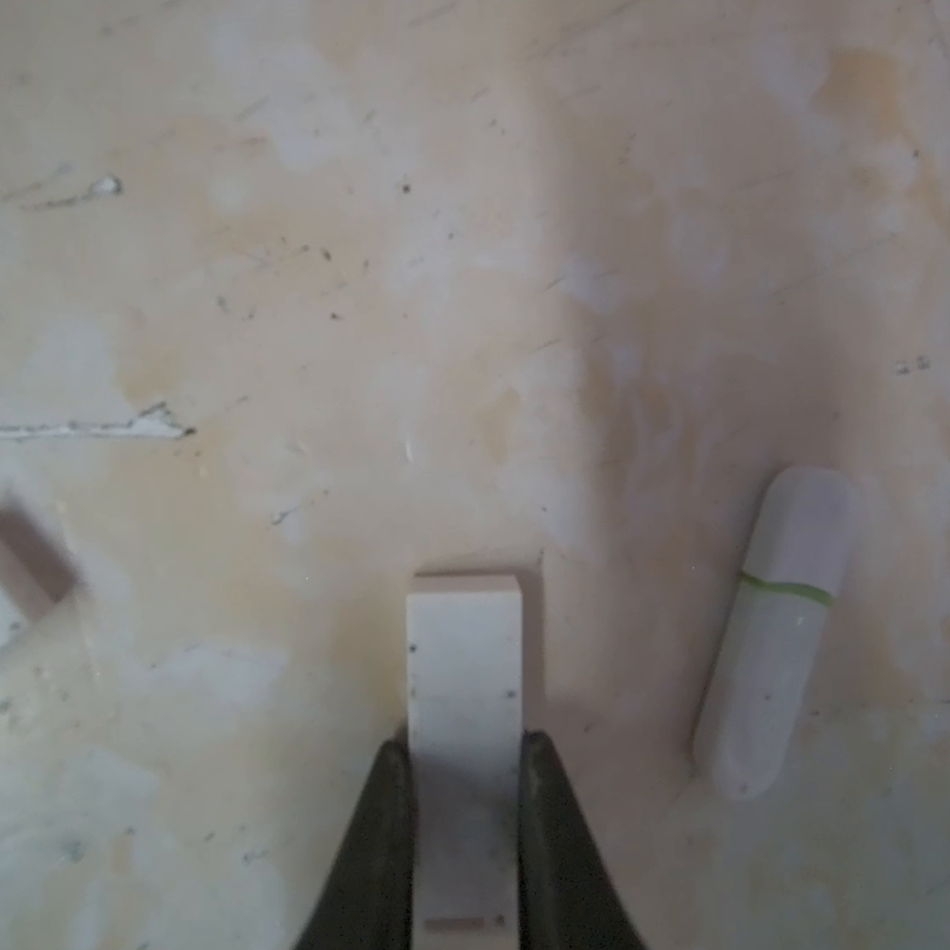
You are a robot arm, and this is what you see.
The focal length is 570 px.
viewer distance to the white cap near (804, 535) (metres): 0.11
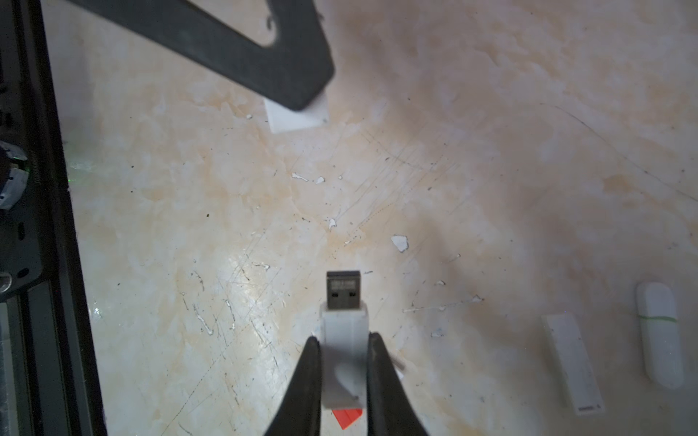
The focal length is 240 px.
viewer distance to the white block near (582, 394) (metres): 0.16
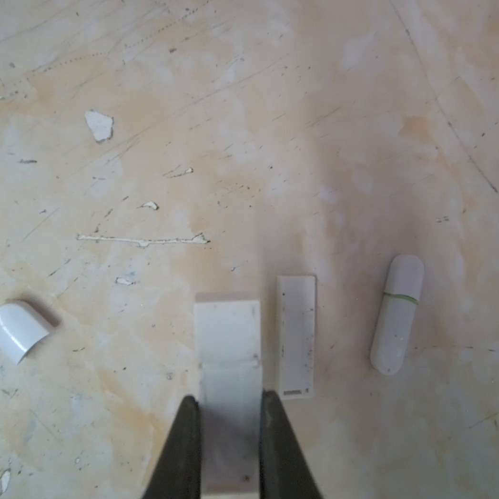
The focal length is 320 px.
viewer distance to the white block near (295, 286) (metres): 0.16
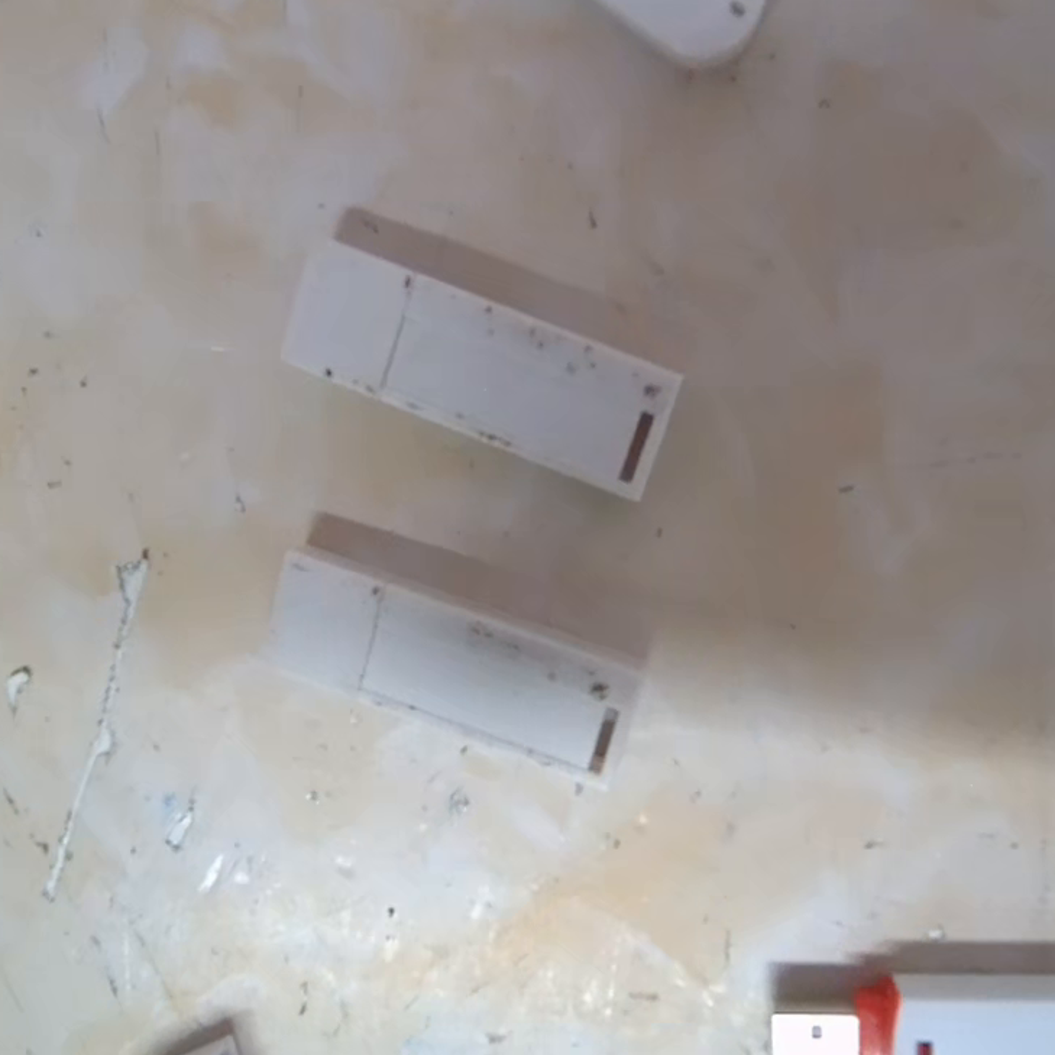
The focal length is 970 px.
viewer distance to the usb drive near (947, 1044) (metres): 0.14
